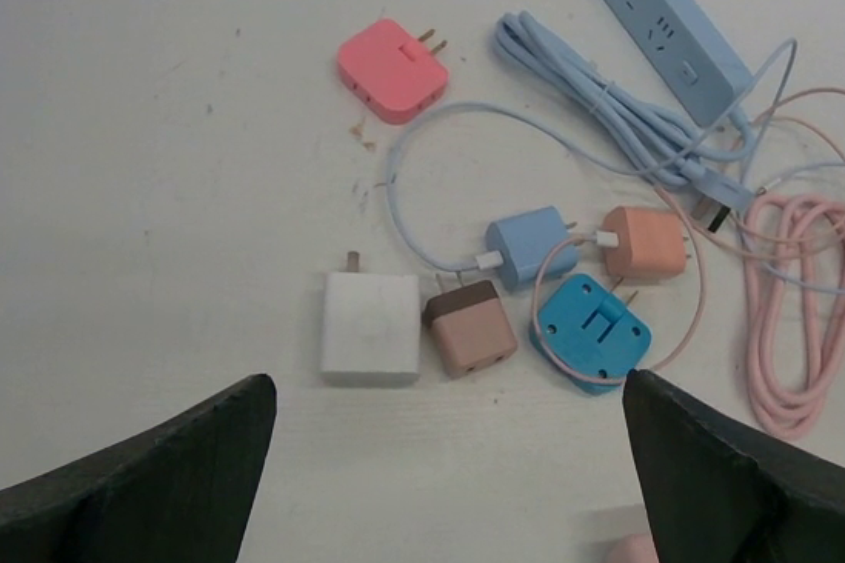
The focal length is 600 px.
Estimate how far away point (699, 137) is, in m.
0.39
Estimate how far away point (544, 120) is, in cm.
42.2
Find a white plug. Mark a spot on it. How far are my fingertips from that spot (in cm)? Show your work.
Where the fingertips would meet: pixel (450, 379), depth ≈ 14.8 cm
White plug: pixel (370, 309), depth ≈ 32.4 cm
Forward = object depth - fingertip depth = 32.4 - 14.8 = 17.6 cm
Right of the fingertips ≈ -5.3 cm
Down from the fingertips ≈ -0.8 cm
Distance = sqrt(forward^2 + right^2 + down^2) = sqrt(17.6^2 + (-5.3)^2 + (-0.8)^2) = 18.4 cm
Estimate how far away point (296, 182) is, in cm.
37.3
